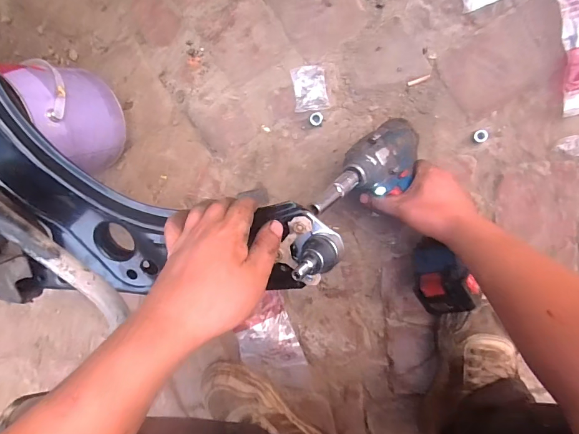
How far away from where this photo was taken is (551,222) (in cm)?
53.1

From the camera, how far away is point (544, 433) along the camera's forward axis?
37.6 centimetres

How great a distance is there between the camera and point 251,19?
521 mm

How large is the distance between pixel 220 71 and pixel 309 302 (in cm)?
39.2

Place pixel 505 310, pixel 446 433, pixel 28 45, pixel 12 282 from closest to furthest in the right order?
pixel 505 310 < pixel 12 282 < pixel 446 433 < pixel 28 45

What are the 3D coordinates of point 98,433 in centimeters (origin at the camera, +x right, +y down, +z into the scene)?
(-12.0, 13.5, 22.5)

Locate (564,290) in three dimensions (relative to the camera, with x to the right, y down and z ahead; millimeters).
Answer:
(222, 60, 290)

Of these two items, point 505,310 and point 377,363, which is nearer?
point 505,310

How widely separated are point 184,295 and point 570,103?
0.56 meters

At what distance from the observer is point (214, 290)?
27.2 centimetres

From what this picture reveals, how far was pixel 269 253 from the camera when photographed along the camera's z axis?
0.31 meters

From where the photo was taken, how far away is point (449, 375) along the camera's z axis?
535 mm

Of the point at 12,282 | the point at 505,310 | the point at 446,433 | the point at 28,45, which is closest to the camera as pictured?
the point at 505,310

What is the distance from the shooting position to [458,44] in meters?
0.51

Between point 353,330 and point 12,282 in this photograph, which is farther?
point 353,330

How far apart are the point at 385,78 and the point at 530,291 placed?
13.94 inches

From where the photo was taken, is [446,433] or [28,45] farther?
[28,45]

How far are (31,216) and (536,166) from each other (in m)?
0.67

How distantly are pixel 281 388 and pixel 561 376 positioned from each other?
452 millimetres

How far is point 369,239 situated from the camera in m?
0.57

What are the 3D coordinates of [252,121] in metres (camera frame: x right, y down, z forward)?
(-0.057, -0.147, 0.553)

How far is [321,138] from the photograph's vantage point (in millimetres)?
552

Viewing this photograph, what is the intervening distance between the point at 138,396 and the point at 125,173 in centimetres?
43.4
